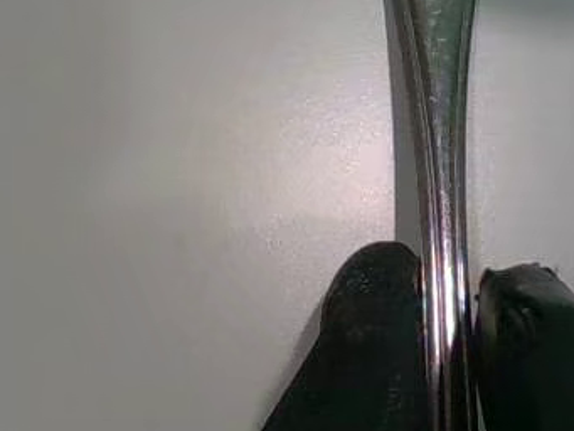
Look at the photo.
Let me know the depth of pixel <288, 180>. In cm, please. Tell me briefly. I'd say 11.3 centimetres.
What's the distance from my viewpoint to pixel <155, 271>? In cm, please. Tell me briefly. Estimated at 10.6 centimetres.
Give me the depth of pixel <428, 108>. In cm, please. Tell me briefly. Maybe 11.3 centimetres.
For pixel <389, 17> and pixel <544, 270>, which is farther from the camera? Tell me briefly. Pixel <389, 17>.
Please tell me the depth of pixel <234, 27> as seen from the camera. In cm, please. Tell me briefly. Somewhere near 12.2 centimetres.
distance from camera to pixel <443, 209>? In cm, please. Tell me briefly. Roughly 10.6 centimetres.
